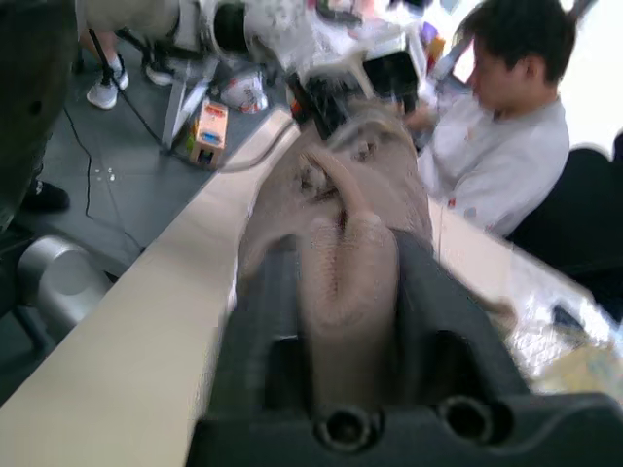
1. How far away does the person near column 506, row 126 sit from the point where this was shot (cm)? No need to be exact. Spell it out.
eighty-four centimetres
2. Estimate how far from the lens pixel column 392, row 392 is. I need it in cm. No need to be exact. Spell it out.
six centimetres
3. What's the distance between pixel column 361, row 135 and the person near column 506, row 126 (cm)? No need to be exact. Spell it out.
seventy-eight centimetres
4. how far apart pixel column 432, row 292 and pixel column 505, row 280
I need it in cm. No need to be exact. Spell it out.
seventy-nine centimetres
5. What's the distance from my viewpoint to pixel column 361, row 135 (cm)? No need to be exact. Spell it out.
twenty centimetres
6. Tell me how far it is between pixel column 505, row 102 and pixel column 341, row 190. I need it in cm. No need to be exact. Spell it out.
ninety centimetres
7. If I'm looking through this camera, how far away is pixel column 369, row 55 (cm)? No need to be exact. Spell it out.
thirty-two centimetres
